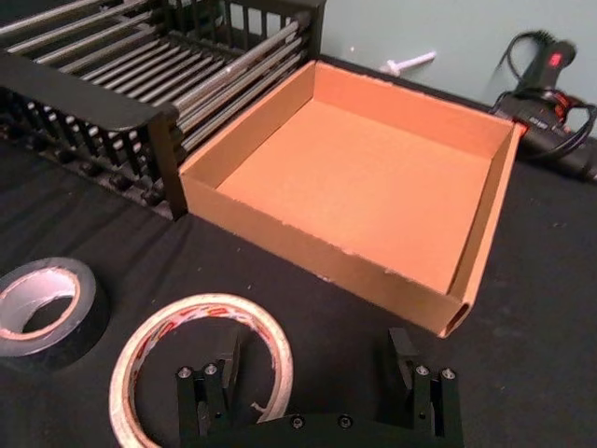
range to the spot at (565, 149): 30.6 cm.
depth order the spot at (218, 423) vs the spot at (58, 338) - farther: The spot at (58, 338).
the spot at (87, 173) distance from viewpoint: 28.6 cm.
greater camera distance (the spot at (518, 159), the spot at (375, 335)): The spot at (518, 159).
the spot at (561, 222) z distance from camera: 28.7 cm.
